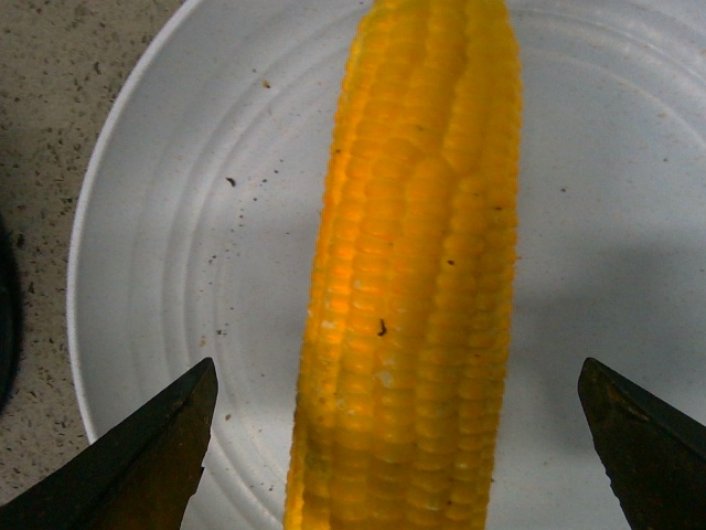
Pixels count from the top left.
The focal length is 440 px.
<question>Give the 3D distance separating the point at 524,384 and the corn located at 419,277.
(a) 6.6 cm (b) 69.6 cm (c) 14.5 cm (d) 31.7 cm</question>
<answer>a</answer>
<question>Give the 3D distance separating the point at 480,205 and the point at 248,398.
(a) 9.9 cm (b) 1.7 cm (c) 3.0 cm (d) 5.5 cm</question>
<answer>a</answer>
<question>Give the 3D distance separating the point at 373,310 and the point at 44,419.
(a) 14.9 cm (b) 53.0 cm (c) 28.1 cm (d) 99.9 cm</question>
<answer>a</answer>
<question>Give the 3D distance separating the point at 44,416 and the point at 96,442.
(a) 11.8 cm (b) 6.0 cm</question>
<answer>a</answer>
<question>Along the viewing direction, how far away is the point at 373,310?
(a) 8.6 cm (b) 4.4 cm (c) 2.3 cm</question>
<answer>a</answer>
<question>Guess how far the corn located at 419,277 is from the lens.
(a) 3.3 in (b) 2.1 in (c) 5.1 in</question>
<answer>a</answer>
